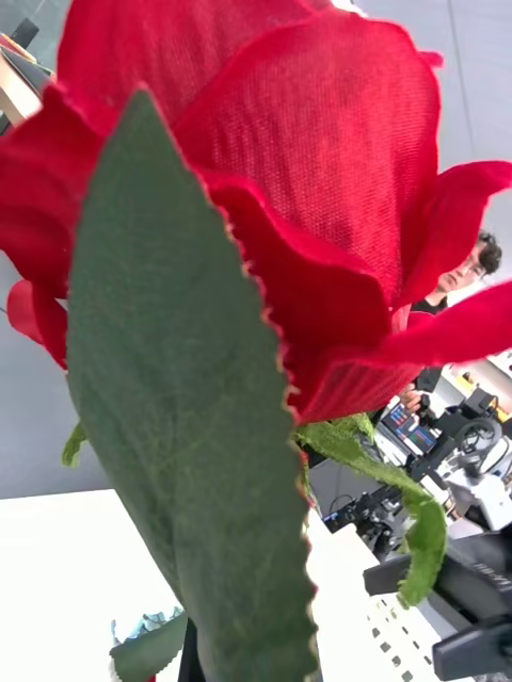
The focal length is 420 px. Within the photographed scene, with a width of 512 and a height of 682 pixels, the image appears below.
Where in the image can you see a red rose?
(267, 203)

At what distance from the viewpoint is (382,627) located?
2.404ft

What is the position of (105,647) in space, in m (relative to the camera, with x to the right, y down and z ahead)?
(-0.150, 0.310, 0.418)

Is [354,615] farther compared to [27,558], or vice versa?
[354,615]

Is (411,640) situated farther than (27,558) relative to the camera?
Yes

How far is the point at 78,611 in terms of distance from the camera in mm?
427

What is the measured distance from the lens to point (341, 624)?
0.72 metres

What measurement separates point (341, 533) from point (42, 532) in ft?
1.77

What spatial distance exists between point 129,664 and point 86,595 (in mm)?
83

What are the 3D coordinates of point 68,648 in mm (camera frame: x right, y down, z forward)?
(-176, 293, 393)

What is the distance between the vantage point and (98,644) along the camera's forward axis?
16.31 inches

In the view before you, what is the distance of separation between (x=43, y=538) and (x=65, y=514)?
48mm

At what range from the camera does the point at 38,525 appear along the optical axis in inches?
18.56

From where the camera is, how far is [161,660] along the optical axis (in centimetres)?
40.7

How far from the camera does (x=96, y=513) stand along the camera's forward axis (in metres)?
0.55

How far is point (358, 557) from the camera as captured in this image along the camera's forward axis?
77.6 centimetres

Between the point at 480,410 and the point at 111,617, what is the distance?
0.98 metres

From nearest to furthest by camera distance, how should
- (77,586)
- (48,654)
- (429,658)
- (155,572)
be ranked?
(48,654)
(77,586)
(155,572)
(429,658)
